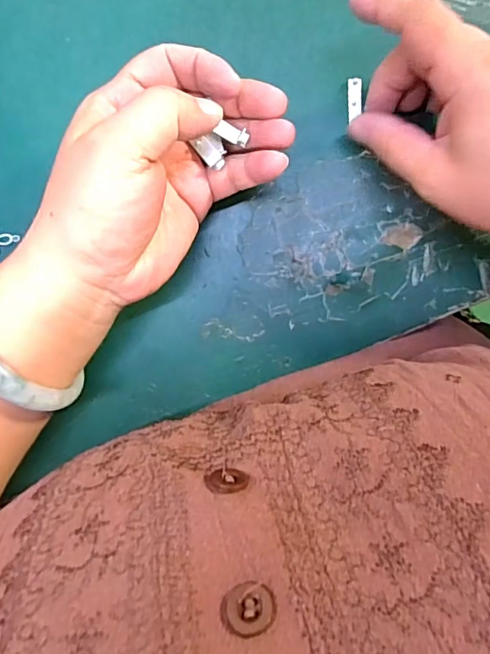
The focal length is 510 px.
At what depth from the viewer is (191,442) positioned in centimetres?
20.1

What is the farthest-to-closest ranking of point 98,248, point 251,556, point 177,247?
point 177,247 → point 98,248 → point 251,556

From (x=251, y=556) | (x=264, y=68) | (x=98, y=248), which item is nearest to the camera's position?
(x=251, y=556)

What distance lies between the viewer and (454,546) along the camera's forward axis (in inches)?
5.86

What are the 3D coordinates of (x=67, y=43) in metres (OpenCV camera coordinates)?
(-0.095, -0.151, 0.257)

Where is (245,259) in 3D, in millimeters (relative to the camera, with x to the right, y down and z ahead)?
(1, -37, 267)

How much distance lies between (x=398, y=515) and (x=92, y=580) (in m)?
0.090

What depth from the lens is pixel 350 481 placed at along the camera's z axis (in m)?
0.169

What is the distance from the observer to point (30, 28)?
0.844ft

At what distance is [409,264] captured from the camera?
265mm

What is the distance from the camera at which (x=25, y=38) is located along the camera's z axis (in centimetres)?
25.8

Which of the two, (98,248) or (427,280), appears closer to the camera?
(98,248)

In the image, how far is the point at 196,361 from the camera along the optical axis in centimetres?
27.2

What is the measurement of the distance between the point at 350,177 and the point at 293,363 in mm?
104

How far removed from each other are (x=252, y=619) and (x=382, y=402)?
82mm

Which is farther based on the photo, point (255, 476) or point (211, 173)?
point (211, 173)

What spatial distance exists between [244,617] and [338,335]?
149 millimetres

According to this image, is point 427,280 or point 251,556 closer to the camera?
point 251,556

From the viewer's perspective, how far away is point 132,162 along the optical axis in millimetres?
177

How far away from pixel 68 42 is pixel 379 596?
0.281 meters

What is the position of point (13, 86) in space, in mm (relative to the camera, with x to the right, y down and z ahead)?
(-123, -129, 262)

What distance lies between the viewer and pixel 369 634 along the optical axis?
14.3cm
